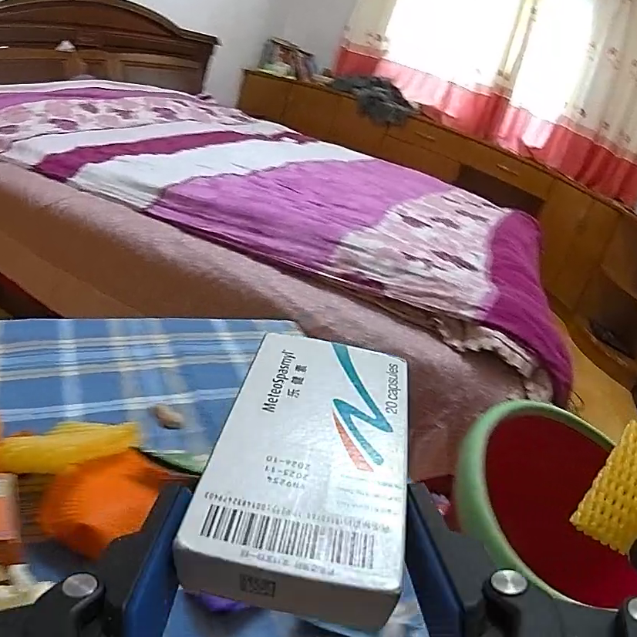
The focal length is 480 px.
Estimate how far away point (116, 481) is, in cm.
24.4
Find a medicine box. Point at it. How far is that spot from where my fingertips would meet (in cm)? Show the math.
Where the fingertips would meet: at (299, 494), depth ≈ 13.1 cm
Medicine box: at (306, 472), depth ≈ 11.1 cm
Forward = object depth - fingertip depth = 11.1 - 13.1 = -2.0 cm
Right of the fingertips ≈ 0.2 cm
Down from the fingertips ≈ -1.1 cm
Total distance = √(forward² + right² + down²) = √((-2.0)² + 0.2² + (-1.1)²) = 2.3 cm
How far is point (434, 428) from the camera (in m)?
0.767
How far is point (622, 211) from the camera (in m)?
2.100
